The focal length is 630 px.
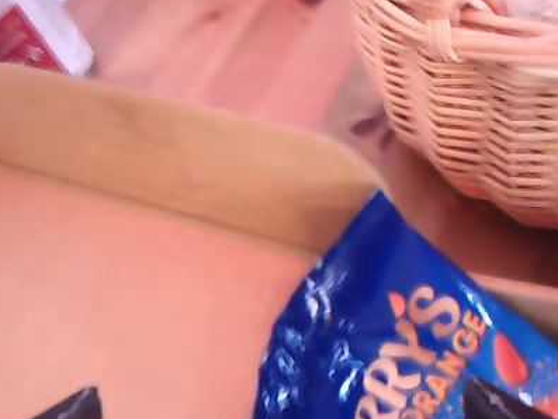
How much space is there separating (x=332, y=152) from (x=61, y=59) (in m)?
0.25

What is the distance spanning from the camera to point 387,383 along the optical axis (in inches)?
7.98

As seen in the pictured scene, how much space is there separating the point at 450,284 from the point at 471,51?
0.07m

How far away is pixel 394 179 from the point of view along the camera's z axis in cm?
32.4

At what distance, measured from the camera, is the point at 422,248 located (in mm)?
217

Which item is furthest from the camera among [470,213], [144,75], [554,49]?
[144,75]

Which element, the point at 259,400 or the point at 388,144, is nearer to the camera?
the point at 259,400

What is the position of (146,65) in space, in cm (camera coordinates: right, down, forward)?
(-8.5, -9.2, 41.4)

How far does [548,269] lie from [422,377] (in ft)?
0.37

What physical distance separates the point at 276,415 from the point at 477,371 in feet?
0.22

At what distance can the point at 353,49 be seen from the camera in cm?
38.0

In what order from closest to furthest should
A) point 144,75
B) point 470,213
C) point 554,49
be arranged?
point 554,49
point 470,213
point 144,75

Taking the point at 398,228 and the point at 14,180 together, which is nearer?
the point at 398,228

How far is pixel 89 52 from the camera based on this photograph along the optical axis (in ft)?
1.42

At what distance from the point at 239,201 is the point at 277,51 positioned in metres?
0.14

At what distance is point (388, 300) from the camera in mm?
213

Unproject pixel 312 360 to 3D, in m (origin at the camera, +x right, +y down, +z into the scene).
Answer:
(0.011, 0.051, 0.212)

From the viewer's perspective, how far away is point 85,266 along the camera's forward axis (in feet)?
1.06

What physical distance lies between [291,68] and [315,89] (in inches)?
0.94

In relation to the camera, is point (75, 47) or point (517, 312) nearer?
point (517, 312)

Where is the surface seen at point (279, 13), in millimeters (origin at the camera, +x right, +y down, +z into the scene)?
(0, -122, 412)

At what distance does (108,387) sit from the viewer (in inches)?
11.14

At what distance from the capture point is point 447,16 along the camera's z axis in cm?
21.2
